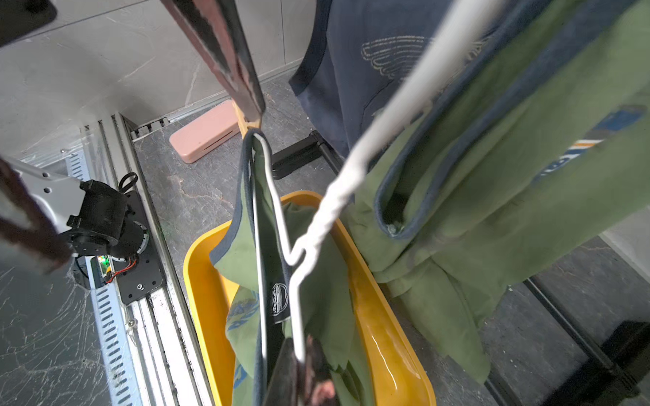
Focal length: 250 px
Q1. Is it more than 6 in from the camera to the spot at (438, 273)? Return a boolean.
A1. true

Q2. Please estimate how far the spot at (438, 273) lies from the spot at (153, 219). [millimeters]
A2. Estimated: 513 mm.

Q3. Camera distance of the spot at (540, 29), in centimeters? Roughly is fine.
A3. That's 10 cm.

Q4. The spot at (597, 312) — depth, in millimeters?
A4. It's 438 mm away.

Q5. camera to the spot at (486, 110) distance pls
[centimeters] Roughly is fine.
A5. Its depth is about 12 cm.

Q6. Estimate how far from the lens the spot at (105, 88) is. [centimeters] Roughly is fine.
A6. Its depth is about 49 cm.

